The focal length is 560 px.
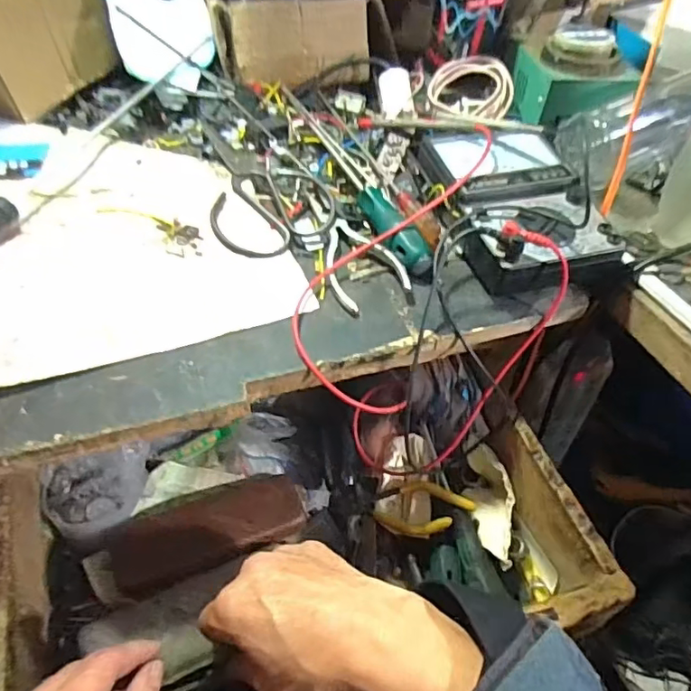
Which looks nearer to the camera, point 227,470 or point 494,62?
point 227,470

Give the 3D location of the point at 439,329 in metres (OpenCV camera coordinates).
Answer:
(0.068, -0.012, 0.405)

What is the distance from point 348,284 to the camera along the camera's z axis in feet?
1.404

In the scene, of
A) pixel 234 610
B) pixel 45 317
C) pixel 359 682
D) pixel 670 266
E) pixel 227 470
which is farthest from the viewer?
pixel 227 470

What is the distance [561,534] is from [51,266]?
0.435 metres

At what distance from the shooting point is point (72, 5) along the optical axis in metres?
0.537

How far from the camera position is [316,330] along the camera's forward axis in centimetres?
40.3

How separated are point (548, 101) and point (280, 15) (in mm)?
276

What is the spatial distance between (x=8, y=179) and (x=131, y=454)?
268mm

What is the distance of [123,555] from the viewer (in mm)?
442

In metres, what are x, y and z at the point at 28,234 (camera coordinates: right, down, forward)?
(-0.251, -0.088, 0.452)

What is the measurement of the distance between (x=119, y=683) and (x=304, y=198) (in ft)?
1.235

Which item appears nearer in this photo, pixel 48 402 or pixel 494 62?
pixel 48 402

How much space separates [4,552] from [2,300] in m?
0.171

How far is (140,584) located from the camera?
42.9 cm

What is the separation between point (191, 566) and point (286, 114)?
1.378 ft

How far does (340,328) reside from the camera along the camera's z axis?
40.8 centimetres

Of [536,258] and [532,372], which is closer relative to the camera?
[536,258]

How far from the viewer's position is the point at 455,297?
1.418 feet

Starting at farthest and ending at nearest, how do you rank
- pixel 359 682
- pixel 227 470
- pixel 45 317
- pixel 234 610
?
pixel 227 470 > pixel 45 317 > pixel 234 610 > pixel 359 682

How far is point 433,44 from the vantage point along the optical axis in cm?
59.1

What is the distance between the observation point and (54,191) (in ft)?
1.620

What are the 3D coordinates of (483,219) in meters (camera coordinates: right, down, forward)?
(0.107, -0.097, 0.427)
